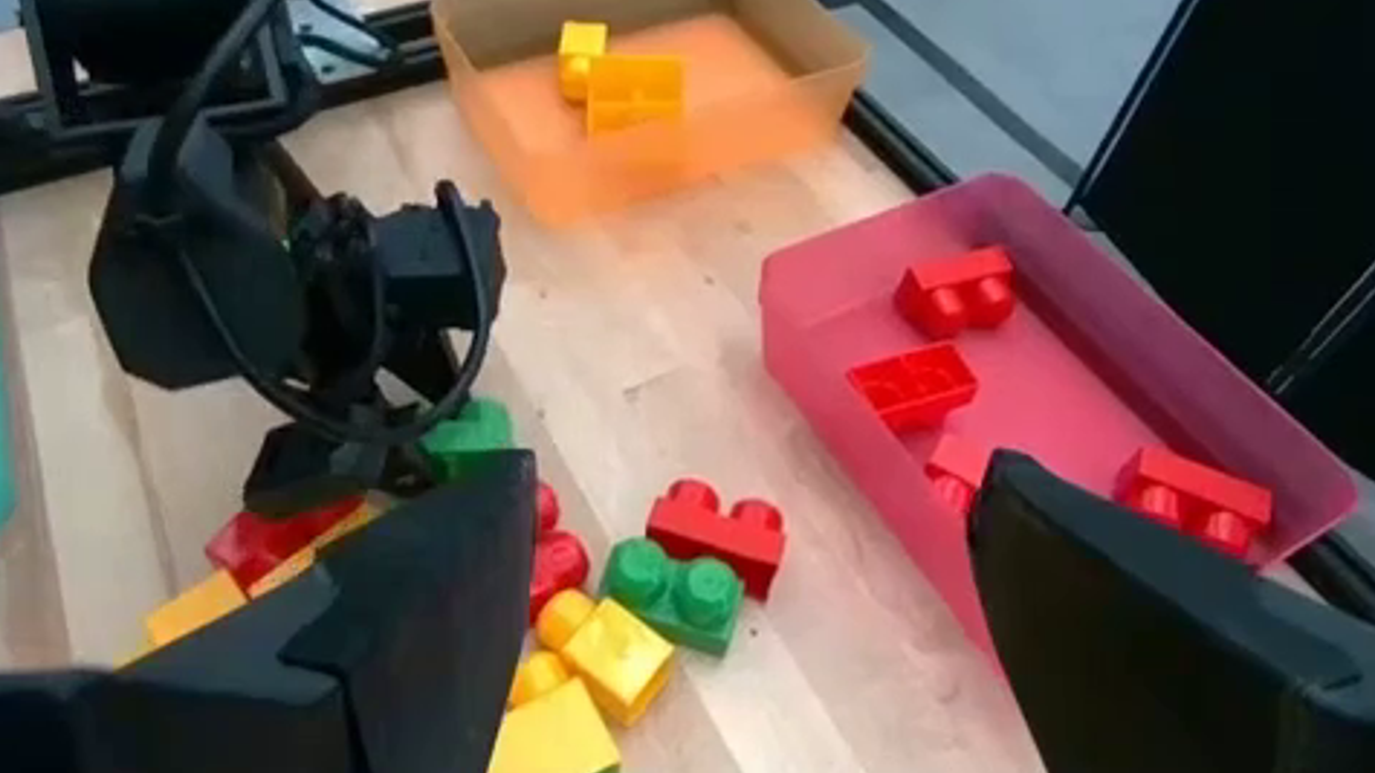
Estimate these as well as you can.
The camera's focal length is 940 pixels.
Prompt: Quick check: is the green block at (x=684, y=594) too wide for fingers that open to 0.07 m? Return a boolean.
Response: false

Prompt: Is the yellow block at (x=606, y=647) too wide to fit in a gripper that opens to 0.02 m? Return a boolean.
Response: true

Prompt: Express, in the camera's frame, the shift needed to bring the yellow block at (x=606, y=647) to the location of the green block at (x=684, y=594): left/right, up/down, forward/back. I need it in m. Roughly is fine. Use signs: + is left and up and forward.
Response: (-0.03, 0.02, 0.01)

